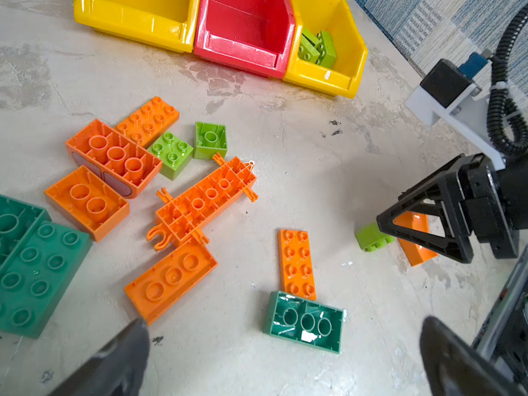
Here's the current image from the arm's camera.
(1) To reach the dark green lego at [306, 322], does the orange brick at [177, 273] need to go left or right, judging by the image?
A. right
B. left
Solution: A
(2) Is the orange brick at [177, 273] wider than a width of 1.3 centimeters?
A. Yes
B. No
Solution: A
(3) From the camera's point of view, does the dark green lego at [306, 322] need to move closer or farther to get to the red bin at [246, 13]?
A. farther
B. closer
Solution: A
